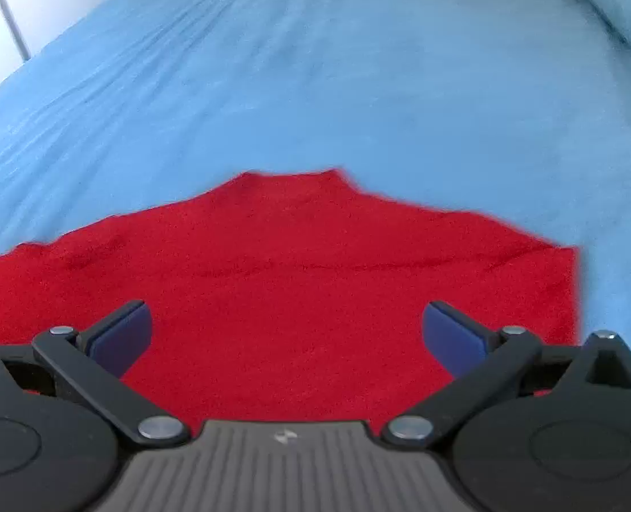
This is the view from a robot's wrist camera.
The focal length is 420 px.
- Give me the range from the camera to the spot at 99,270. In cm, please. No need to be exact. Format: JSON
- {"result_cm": 33}
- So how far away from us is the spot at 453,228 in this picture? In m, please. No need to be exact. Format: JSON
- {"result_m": 0.31}
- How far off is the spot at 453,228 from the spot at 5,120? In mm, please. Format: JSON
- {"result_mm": 694}
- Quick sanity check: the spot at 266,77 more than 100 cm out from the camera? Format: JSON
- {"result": false}
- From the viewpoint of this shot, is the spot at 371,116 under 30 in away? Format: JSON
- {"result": true}
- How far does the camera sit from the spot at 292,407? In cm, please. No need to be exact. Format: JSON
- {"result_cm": 24}
